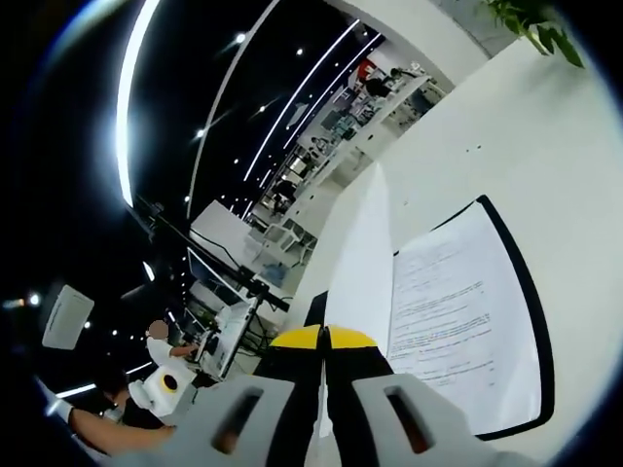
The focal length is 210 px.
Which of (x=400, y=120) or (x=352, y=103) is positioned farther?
(x=352, y=103)

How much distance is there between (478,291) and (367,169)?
916mm

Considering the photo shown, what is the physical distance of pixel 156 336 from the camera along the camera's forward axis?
1.53m

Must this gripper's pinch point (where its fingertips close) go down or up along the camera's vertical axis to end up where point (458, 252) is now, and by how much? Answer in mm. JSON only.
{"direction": "up", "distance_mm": 41}

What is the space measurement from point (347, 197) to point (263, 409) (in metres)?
0.98

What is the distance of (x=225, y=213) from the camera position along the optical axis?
4.62 meters

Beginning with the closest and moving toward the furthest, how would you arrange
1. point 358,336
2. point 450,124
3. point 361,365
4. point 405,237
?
point 361,365 → point 358,336 → point 405,237 → point 450,124

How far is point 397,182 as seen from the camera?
58.2cm

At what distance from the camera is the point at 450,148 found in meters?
0.41

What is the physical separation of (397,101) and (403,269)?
2.42 meters

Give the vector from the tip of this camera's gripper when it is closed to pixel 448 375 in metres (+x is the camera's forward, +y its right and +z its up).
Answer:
(0.017, 0.127, -0.078)

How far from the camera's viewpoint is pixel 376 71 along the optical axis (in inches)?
180.12

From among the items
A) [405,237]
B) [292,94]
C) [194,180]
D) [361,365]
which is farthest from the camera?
[292,94]

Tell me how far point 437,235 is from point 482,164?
0.18 metres

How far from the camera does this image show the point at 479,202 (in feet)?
0.82

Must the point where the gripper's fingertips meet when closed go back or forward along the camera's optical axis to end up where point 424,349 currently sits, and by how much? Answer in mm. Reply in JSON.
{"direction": "forward", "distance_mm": 66}

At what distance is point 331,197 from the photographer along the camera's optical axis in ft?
8.83

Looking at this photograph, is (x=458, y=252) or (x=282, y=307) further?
(x=282, y=307)

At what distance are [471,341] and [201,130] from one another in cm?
358.4

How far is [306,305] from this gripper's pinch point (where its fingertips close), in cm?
48.8

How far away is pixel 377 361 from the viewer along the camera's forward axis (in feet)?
0.23

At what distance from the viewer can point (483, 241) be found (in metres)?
0.21

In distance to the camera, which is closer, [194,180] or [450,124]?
[450,124]

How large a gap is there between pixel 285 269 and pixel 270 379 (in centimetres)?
415.6

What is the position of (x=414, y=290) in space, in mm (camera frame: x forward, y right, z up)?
(272, 139, -77)

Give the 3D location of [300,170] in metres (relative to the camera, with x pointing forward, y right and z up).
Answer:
(5.493, -0.533, 1.868)

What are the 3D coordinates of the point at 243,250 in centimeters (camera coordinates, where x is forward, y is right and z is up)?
(427.4, -165.1, -27.7)
